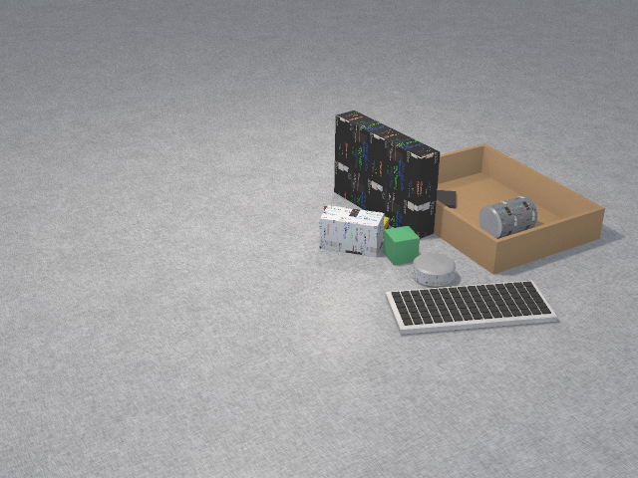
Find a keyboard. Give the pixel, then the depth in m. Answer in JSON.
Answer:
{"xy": [469, 307], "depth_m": 1.748}

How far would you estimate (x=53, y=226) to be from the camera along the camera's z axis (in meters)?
2.046

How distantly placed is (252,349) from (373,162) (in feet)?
1.923

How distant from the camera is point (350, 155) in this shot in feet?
6.920

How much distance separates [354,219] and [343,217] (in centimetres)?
2.4

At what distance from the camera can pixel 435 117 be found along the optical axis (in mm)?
2634

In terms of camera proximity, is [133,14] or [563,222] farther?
[133,14]

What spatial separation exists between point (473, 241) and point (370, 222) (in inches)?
8.50

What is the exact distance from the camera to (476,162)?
228.0 cm

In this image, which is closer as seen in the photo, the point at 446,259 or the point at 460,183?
the point at 446,259

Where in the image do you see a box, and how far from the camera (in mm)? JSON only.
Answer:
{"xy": [386, 172], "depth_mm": 2018}

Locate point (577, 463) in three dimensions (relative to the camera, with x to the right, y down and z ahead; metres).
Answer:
(0.393, 0.341, 1.405)

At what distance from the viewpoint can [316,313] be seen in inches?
69.13

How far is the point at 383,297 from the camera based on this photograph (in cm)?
180.6

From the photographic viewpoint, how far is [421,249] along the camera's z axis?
1972 mm

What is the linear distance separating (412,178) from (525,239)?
0.267 meters

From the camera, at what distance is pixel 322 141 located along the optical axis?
2.471 meters

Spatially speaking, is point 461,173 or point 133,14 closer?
point 461,173

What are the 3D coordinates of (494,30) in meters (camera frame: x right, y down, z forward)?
(0.643, -0.763, 3.381)
